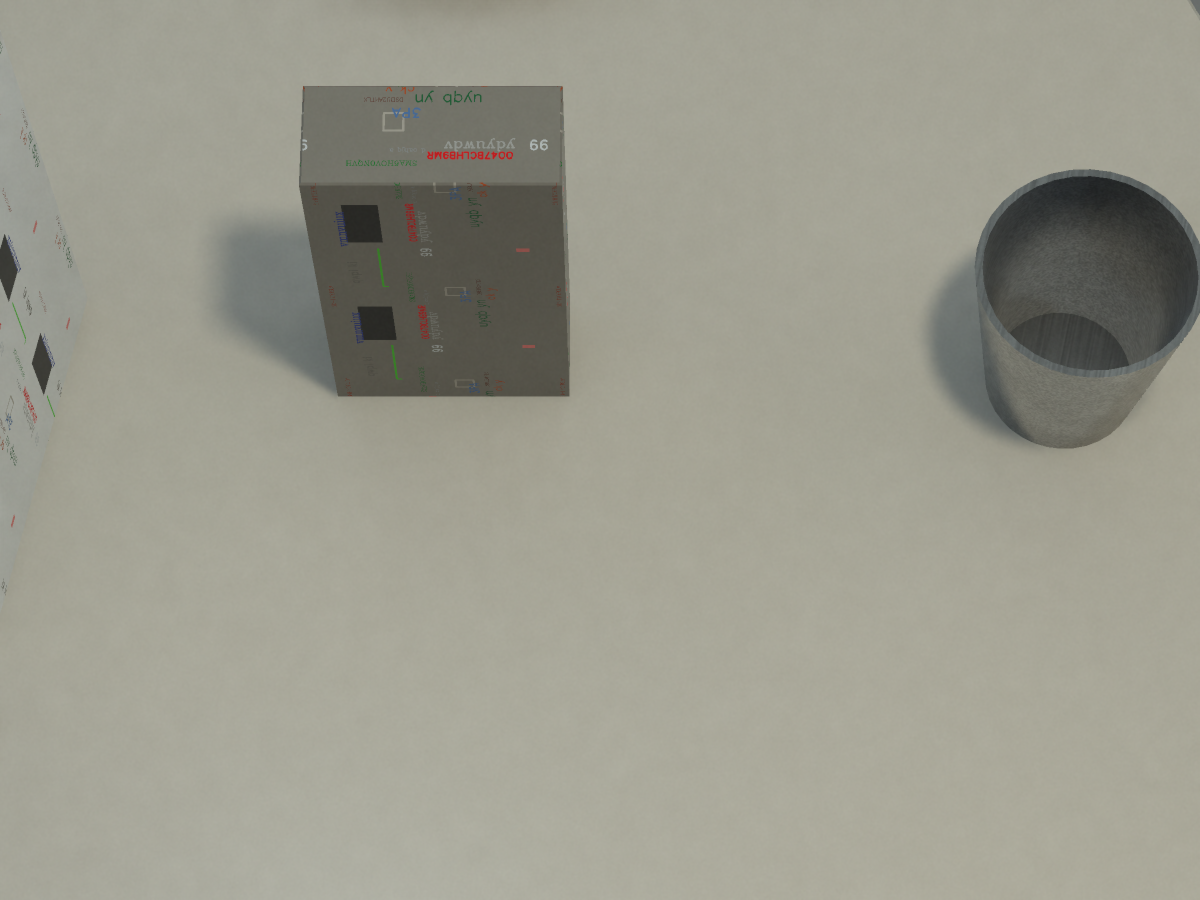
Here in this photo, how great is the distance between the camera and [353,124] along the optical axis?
128.0 centimetres

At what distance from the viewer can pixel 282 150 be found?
1.488m

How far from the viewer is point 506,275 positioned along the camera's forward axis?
133.9 cm

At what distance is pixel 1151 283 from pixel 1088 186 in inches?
2.08

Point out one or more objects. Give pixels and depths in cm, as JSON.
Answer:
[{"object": "box", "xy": [439, 237], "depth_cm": 130.9}]

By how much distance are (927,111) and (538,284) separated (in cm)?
23.1

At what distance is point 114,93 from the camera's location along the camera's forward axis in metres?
1.499

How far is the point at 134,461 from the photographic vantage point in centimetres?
143.4

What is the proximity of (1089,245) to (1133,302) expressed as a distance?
3.2 centimetres

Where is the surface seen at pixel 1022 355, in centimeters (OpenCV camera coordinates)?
(15.9, -3.5, 134.1)

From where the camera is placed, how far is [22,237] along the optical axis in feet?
4.393

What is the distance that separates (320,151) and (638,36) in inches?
10.56

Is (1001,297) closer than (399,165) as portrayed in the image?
No

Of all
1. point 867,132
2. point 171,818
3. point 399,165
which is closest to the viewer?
point 399,165

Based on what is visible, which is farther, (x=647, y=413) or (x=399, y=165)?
(x=647, y=413)

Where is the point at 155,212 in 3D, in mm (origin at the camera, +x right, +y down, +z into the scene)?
(-184, -98, 1477)

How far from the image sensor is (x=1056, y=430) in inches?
55.48

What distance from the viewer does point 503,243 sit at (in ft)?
4.310
